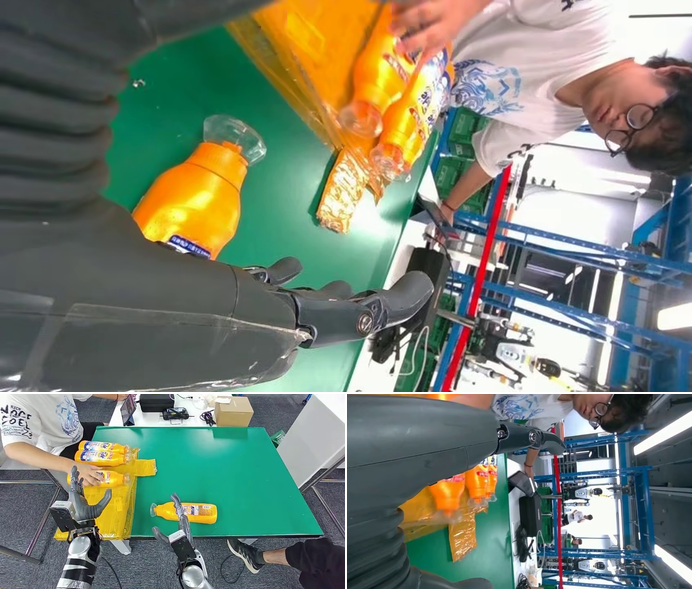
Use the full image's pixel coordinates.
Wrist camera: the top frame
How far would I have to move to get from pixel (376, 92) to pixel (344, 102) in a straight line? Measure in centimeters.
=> 5.3 cm
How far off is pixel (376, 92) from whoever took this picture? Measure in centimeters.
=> 54.4 cm
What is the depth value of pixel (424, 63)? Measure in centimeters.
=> 63.1 cm
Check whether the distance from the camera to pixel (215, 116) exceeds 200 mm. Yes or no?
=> Yes
